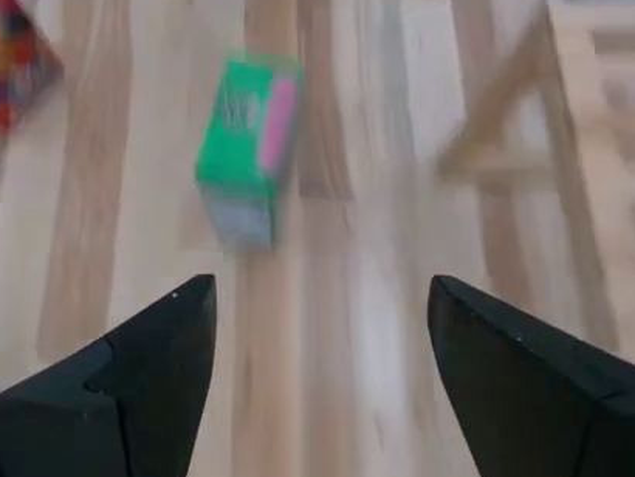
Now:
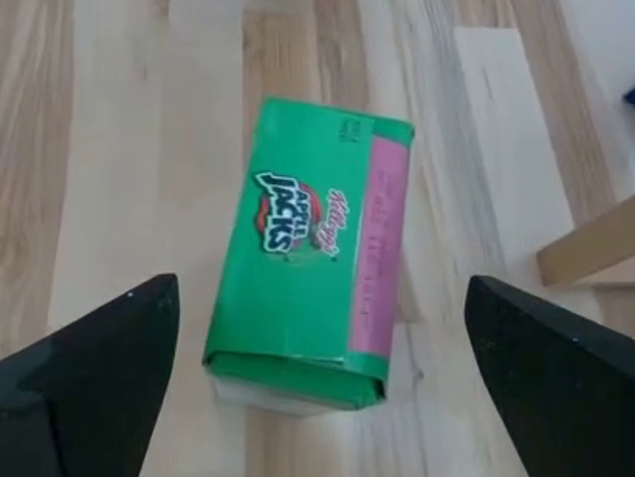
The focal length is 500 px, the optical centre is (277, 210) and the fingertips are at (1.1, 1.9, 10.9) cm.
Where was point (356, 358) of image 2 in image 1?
[260, 170]
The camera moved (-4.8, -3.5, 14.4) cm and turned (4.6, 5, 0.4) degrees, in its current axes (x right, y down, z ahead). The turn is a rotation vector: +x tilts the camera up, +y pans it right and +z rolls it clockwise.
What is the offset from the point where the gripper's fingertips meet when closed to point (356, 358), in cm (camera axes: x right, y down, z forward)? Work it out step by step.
Same point in image 1: (260, 170)
Lens distortion: small
With the camera's turn undone = (260, 170) rotated by (-4.6, -5, -0.4) degrees = (216, 210)
Parallax in y = 210 - 358 = -148 px
Pixels from centre = 210 - 210 = 0 px
Depth = (focal length * move down - pixels from centre * move ahead) / parallax = (500 * (-3.5) - 0 * 14.4) / (-148) = (-1750 - 0) / (-148) = -1750 / (-148) = 11.8 cm
Right of the camera = (x - centre x) * depth / focal length = (356 - 277) * 11.8 / 500 = 1.9 cm
Down from the camera = (y - centre y) * depth / focal length = (358 - 210) * 11.8 / 500 = 3.5 cm
Offset = (right, down, depth) - fingertips = (1.9, 3.5, 11.8) - (1.1, 1.9, 10.9) = (0.8, 1.6, 0.9) cm
Between the fingers? no
